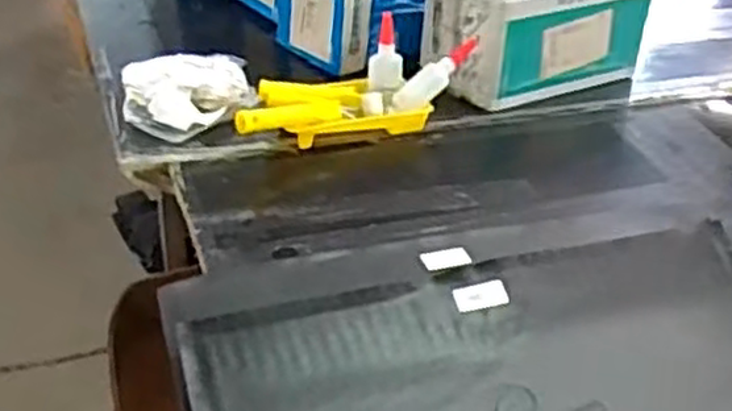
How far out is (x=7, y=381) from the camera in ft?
6.04

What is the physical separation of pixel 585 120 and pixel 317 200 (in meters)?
0.44

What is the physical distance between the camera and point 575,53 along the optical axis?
1.26 meters

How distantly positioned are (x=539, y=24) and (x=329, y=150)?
334 millimetres

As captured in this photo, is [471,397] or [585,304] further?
[585,304]

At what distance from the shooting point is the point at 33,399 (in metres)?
1.83

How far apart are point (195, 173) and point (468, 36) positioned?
42.2cm

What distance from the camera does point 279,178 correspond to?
3.481 feet

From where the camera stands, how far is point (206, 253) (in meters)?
0.95

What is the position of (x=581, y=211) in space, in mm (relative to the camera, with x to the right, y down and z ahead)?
(259, 7, 1072)

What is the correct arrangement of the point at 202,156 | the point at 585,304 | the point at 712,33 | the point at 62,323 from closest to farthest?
the point at 585,304 < the point at 202,156 < the point at 712,33 < the point at 62,323

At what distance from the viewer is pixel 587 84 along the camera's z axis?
1.30 meters

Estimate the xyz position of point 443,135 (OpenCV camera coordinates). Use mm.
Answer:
(101, -92, 1170)

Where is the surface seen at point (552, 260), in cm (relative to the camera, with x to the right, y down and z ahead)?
(18.9, 5.5, 90.6)

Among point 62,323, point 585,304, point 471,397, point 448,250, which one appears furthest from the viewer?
point 62,323

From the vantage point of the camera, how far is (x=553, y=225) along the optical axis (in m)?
0.97

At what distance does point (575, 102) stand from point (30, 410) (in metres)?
1.25

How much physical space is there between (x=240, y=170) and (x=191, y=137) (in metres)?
0.08

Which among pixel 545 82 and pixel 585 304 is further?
pixel 545 82

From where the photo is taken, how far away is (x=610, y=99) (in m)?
1.33

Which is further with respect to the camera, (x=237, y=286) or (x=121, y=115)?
(x=121, y=115)

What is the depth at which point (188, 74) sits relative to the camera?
1179 millimetres

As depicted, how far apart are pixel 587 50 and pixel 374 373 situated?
0.68m
